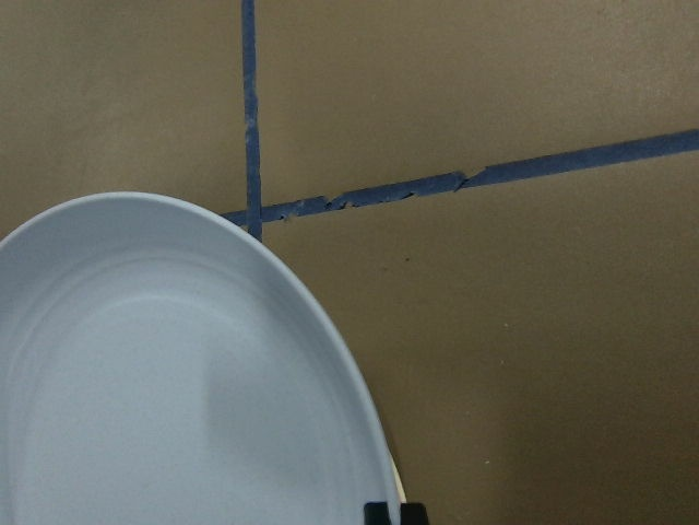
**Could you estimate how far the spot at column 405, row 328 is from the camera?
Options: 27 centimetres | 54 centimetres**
27 centimetres

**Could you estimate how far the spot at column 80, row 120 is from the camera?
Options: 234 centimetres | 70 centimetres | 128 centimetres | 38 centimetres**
38 centimetres

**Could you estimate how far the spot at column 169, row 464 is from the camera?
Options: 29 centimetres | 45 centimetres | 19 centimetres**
19 centimetres

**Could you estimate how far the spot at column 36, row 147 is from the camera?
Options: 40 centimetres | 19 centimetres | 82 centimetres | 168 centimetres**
40 centimetres

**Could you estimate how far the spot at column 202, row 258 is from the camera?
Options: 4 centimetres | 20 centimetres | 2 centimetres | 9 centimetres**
20 centimetres

